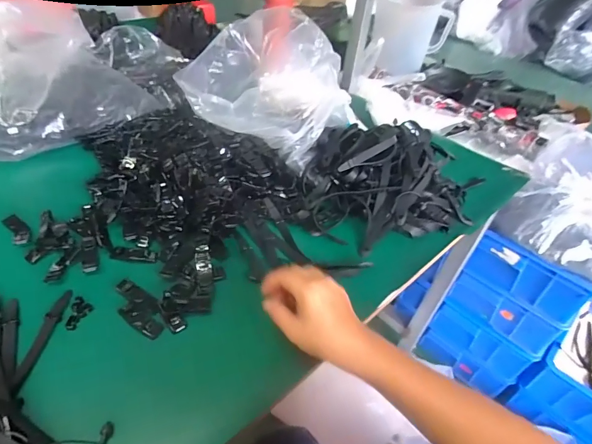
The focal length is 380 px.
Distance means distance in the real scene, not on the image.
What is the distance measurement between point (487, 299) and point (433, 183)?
20.72 inches

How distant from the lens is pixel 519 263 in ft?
3.02

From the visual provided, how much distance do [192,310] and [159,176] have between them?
0.24 metres

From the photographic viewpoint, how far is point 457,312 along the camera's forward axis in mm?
1113

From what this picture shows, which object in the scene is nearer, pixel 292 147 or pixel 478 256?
pixel 292 147

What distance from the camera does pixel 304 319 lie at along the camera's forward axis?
0.37 m

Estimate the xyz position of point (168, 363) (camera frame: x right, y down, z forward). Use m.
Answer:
(-0.146, 0.162, 0.428)

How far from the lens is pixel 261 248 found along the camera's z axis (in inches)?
21.36

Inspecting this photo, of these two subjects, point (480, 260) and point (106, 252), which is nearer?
point (106, 252)

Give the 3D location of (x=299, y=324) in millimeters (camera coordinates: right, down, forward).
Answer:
(3, 101, 373)

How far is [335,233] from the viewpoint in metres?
0.59

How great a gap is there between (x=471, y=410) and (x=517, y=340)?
0.86 m

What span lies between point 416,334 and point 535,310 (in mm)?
377

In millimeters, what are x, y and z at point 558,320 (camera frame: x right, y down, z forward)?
(628, 236, 914)

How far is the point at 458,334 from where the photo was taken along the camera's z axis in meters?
1.15

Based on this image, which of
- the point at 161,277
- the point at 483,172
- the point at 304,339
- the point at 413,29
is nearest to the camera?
the point at 304,339

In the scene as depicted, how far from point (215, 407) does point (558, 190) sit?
2.702 feet

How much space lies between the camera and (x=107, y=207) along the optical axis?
0.56 m

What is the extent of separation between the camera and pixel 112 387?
1.300 ft

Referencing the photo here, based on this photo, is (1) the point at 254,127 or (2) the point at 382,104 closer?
(1) the point at 254,127

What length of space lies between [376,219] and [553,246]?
553 millimetres

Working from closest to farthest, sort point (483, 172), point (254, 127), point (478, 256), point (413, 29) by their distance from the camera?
1. point (254, 127)
2. point (483, 172)
3. point (478, 256)
4. point (413, 29)

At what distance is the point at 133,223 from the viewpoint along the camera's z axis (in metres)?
0.54
